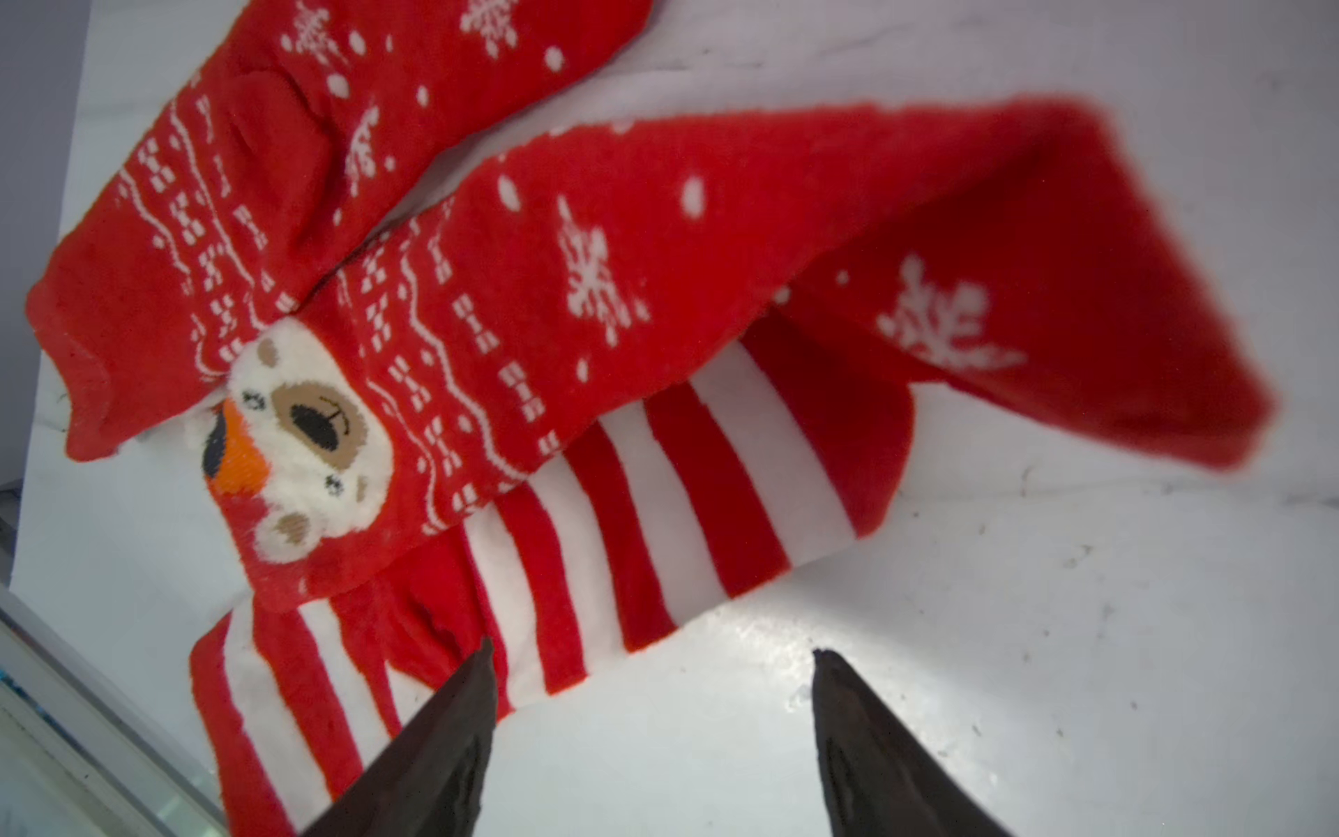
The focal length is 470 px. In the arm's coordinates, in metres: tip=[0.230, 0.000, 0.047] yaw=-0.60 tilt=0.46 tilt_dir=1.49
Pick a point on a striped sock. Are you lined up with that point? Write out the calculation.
Striped sock: pixel (653, 507)
Going straight down, the gripper lands at: (675, 636)
Error right in the picture ≈ -0.006 m
Error up in the picture ≈ 0.027 m
Picture right, in the arm's axes = (cos(yaw), sin(yaw)) = (cos(-0.60), sin(-0.60)) = (0.825, -0.565)
Picture up, in the arm's axes = (-sin(yaw), cos(yaw)) = (0.565, 0.825)
Move = error right × picture right + error up × picture up = -0.006 × (0.825, -0.565) + 0.027 × (0.565, 0.825) = (0.010, 0.026) m
Target = tip + move = (0.230, 0.000) + (0.010, 0.026) = (0.240, 0.026) m
Distance to move = √(0.010² + 0.026²) = 0.028 m
Lined up (within 0.02 m)? 0.028 ≥ 0.02, so no
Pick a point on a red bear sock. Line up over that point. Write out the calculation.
Red bear sock: pixel (580, 291)
Going straight down, the gripper lands at: (675, 636)
Error right in the picture ≈ -0.012 m
Error up in the picture ≈ 0.071 m
Picture right, in the arm's axes = (cos(yaw), sin(yaw)) = (cos(-0.60), sin(-0.60)) = (0.825, -0.565)
Picture up, in the arm's axes = (-sin(yaw), cos(yaw)) = (0.565, 0.825)
Move = error right × picture right + error up × picture up = -0.012 × (0.825, -0.565) + 0.071 × (0.565, 0.825) = (0.030, 0.065) m
Target = tip + move = (0.230, 0.000) + (0.030, 0.065) = (0.260, 0.065) m
Distance to move = √(0.030² + 0.065²) = 0.072 m
Lined up before the move (within 0.02 m)? 0.072 ≥ 0.02, so no
